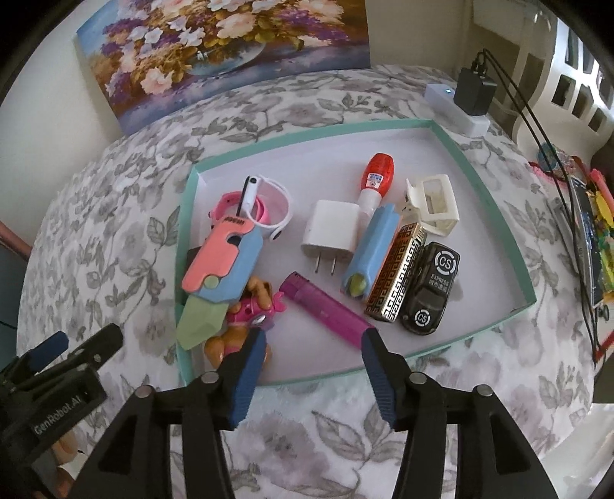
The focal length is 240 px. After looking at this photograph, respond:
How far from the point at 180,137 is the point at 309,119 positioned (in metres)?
0.230

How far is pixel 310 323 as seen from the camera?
0.179 metres

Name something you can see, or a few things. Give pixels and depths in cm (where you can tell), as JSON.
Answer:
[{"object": "pink-and-blue toy knife", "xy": [223, 265], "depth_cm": 15.4}, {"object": "flower painting", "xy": [230, 50]}, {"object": "white charger", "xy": [332, 230], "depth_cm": 17.4}, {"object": "black toy car", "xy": [431, 287], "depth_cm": 14.9}, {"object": "red-capped glue bottle", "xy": [378, 176], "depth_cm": 19.7}, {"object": "purple tube", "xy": [325, 307], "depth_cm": 17.1}]

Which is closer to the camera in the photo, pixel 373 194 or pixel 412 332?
pixel 412 332

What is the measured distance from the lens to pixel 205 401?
6.2 centimetres

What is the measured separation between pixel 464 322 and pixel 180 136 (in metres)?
0.475

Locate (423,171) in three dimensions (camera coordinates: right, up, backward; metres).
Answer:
(0.120, 0.107, -0.217)

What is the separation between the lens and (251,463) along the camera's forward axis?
0.141 metres

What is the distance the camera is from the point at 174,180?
270 millimetres

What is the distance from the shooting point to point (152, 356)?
0.608 ft

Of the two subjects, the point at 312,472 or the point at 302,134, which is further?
the point at 302,134

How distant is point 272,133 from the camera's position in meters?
0.272

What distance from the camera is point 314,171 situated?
9.15 inches

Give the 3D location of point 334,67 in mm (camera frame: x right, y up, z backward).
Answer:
(46, 403, -339)

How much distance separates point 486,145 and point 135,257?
497 mm

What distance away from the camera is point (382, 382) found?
8.0 centimetres

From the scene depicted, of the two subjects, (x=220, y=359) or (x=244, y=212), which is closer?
(x=220, y=359)

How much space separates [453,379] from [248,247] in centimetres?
19.0
